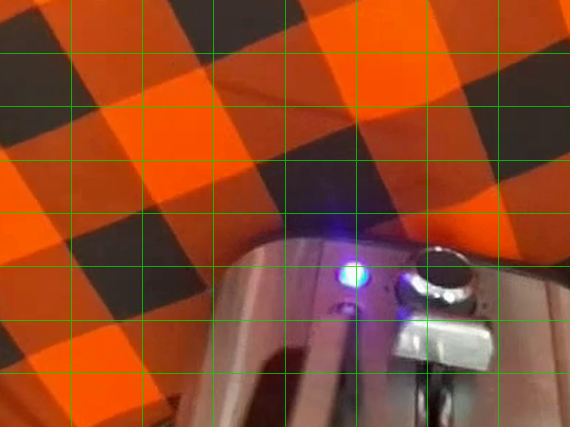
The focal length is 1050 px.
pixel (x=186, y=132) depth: 369 mm
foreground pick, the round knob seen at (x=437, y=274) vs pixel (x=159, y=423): The round knob seen at (x=437, y=274)
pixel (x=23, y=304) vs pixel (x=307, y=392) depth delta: 282 mm
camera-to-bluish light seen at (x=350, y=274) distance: 344 mm
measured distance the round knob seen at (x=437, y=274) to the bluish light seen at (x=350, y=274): 30 mm
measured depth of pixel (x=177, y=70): 359 mm
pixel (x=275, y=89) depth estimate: 357 mm
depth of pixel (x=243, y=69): 355 mm
